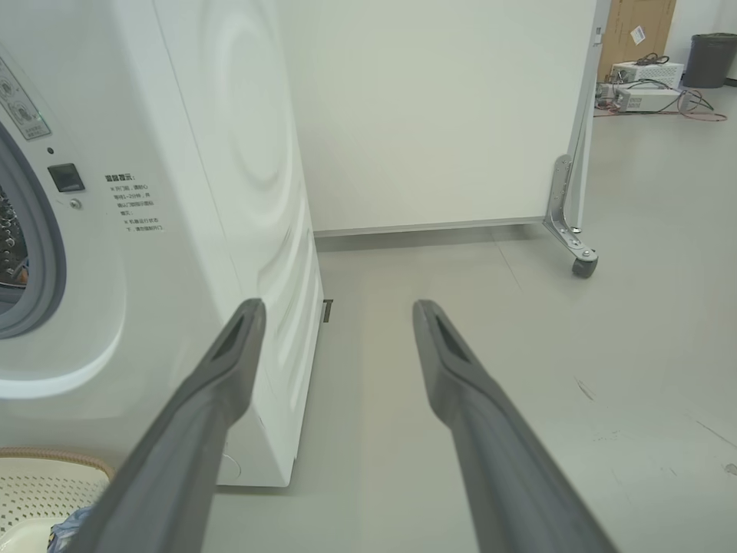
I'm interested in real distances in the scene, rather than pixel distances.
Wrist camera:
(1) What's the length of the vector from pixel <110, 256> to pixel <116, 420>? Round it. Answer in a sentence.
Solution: Going straight from pixel <110, 256> to pixel <116, 420> covers 8 inches.
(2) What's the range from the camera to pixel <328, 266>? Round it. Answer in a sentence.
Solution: Measured from the camera, pixel <328, 266> is 42 inches away.
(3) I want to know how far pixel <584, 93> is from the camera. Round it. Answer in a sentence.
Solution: The distance from the camera to pixel <584, 93> comes out to 36 inches.
